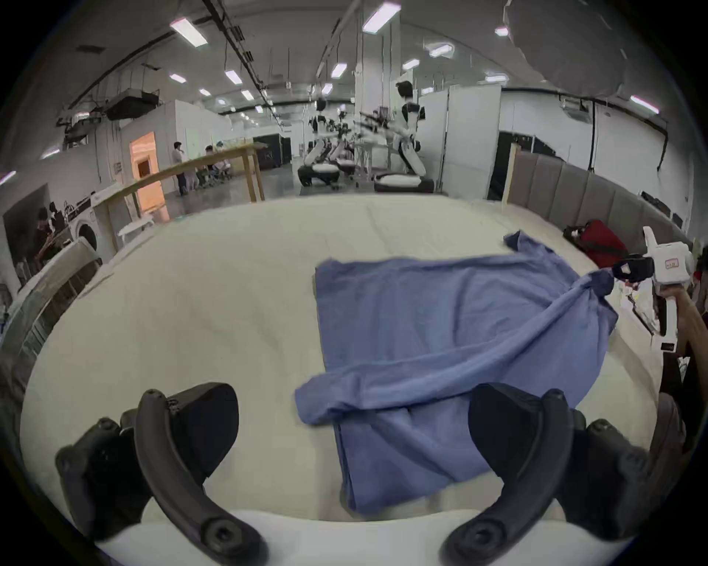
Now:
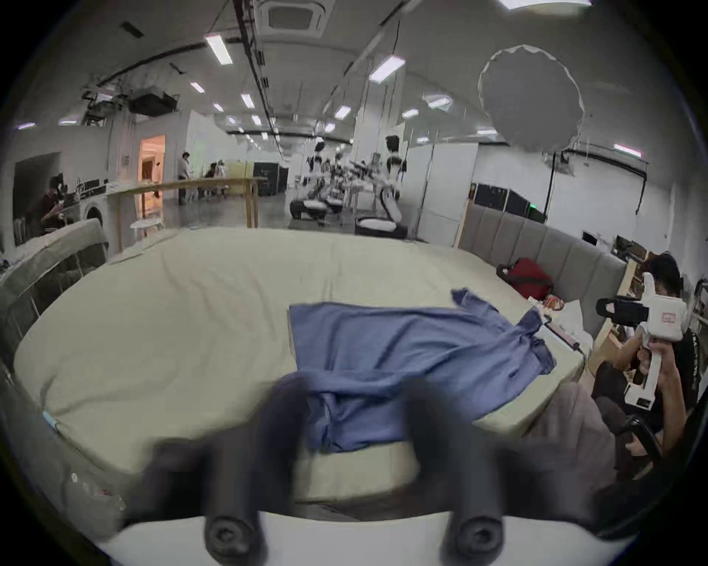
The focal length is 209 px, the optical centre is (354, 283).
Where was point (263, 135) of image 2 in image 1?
[258, 109]
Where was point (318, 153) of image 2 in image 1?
[320, 112]
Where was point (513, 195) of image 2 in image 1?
[539, 144]
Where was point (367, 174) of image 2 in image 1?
[382, 125]
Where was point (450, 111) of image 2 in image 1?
[455, 59]
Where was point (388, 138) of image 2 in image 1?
[400, 84]
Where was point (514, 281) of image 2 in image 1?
[587, 248]
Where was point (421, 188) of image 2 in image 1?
[440, 139]
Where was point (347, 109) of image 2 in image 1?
[343, 68]
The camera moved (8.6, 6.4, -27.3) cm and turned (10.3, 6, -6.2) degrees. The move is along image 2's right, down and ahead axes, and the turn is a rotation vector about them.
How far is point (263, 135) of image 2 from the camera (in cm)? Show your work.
In image 1: (258, 109)
Lens distortion: too large to triangulate
Depth ≈ 579.2 cm
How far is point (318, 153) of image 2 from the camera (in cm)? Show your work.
In image 1: (320, 112)
Lens distortion: too large to triangulate
Depth ≈ 330.4 cm
